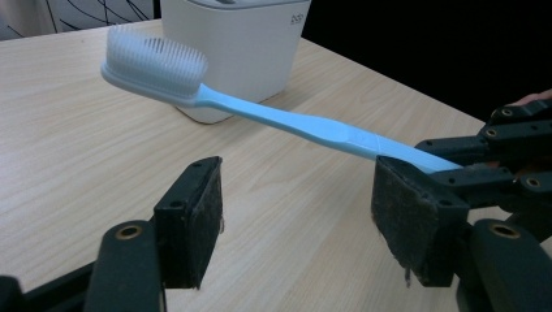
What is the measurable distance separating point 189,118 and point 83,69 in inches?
5.52

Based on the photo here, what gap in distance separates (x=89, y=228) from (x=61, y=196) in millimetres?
34

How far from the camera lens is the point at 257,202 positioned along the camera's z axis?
0.223m

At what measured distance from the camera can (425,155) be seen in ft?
0.416

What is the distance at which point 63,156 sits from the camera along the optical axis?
0.216 meters

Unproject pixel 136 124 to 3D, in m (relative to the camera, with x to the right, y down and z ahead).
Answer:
(-0.129, -0.030, 0.260)

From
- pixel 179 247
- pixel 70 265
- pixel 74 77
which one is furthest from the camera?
pixel 74 77

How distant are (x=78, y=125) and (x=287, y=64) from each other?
0.215 meters

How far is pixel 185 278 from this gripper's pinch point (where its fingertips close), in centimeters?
5.9

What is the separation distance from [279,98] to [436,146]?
0.746ft

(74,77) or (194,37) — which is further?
(74,77)

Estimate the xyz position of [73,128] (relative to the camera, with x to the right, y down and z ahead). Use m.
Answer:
(-0.173, -0.024, 0.240)

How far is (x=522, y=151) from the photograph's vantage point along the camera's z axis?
0.487 feet

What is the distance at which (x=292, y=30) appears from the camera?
0.287 metres

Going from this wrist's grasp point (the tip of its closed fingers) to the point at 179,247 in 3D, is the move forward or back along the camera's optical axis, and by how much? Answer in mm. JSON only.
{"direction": "back", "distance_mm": 46}

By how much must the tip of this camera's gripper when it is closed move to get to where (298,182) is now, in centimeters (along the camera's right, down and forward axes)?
(1.0, 1.6, 13.6)

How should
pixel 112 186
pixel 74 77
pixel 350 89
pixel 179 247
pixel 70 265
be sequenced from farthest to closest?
1. pixel 350 89
2. pixel 74 77
3. pixel 112 186
4. pixel 70 265
5. pixel 179 247

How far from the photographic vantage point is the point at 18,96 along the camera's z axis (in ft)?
0.836

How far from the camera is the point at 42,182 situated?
0.642ft

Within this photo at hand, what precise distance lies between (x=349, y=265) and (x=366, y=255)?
0.018 metres

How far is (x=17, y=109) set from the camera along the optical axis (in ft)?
0.795

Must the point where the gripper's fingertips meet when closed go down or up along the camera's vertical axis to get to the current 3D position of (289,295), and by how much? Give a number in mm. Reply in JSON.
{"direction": "down", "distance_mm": 80}

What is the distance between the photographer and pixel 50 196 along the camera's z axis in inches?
7.46

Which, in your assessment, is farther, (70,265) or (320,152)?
(320,152)

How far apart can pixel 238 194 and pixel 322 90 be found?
22.0 cm

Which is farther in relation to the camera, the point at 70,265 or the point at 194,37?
the point at 194,37

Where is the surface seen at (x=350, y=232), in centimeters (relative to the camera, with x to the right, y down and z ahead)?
(5.9, 6.0, 22.2)
